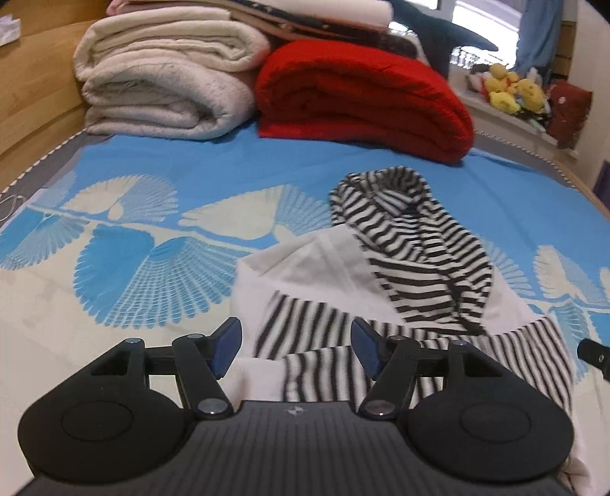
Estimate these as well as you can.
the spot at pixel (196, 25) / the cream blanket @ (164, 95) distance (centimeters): 20.2
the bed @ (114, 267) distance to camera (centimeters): 31.4
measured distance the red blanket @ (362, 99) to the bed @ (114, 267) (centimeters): 58.1
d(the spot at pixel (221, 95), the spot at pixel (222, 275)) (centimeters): 44.6
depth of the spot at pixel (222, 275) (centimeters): 32.6
